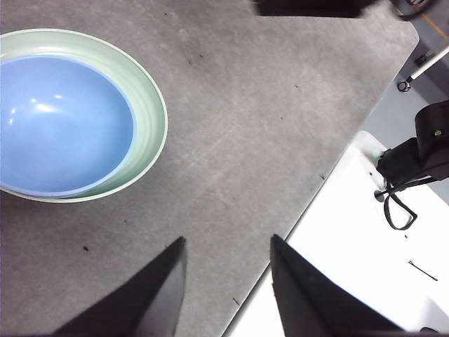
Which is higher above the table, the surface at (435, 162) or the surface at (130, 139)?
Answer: the surface at (435, 162)
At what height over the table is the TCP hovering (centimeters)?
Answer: 21.5 centimetres
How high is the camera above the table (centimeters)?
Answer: 32.7 centimetres
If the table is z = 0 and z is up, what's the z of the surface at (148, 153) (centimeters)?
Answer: 4.6 centimetres
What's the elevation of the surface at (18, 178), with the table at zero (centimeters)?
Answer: 1.6 centimetres
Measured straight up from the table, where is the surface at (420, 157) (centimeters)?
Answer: 8.6 centimetres
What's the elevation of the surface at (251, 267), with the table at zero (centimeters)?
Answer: 0.0 centimetres
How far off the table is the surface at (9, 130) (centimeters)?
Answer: 1.9 centimetres
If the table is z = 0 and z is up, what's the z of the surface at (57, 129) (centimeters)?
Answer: 2.2 centimetres
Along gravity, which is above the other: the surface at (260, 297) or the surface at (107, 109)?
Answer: the surface at (107, 109)
